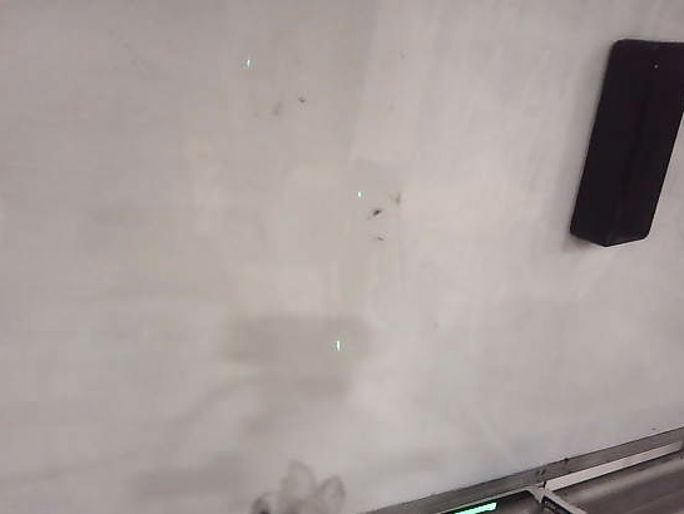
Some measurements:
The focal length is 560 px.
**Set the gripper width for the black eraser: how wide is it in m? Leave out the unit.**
0.052

